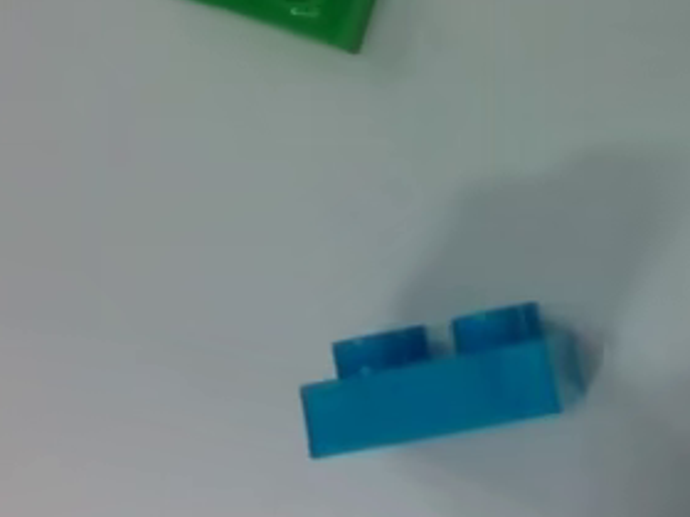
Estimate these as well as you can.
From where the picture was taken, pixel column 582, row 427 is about 21 centimetres away.
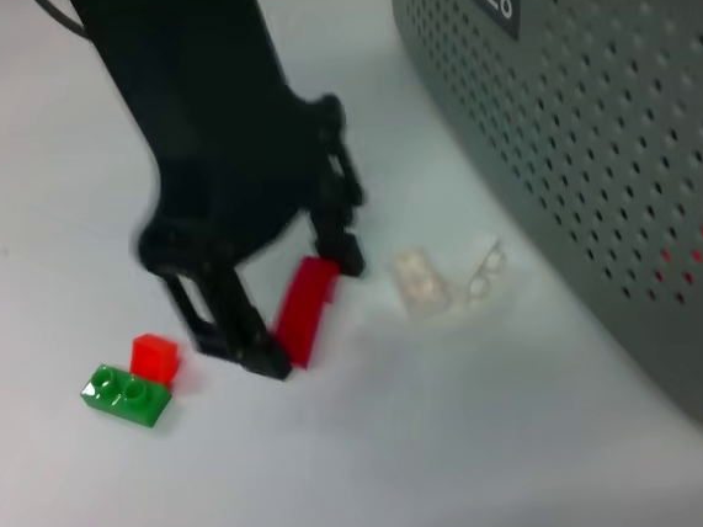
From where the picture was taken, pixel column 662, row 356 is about 25 centimetres away.
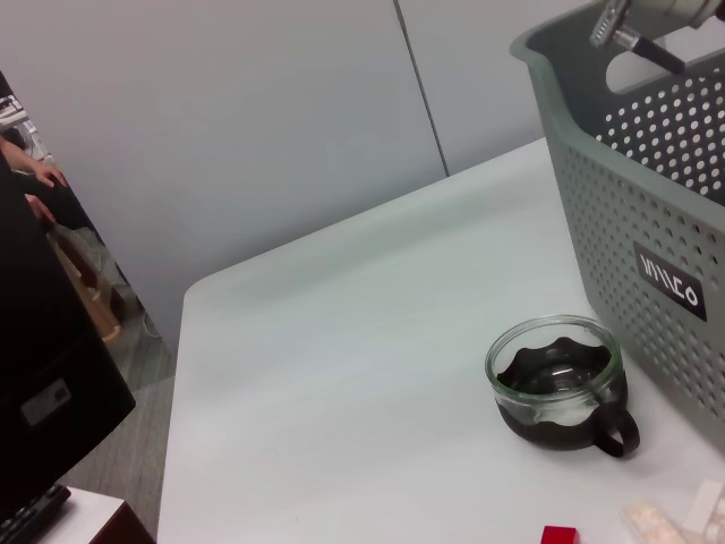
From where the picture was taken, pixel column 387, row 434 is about 45 centimetres away.
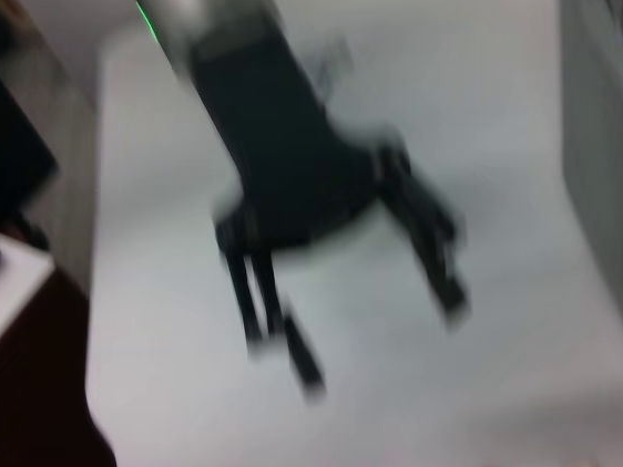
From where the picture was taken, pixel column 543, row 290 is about 38 centimetres away.
